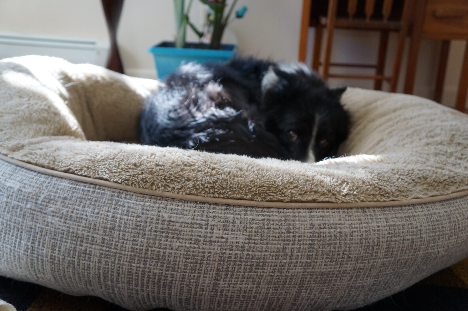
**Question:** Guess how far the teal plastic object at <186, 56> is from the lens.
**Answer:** ~1.612 metres

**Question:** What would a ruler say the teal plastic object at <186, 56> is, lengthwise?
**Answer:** ~0.290 metres

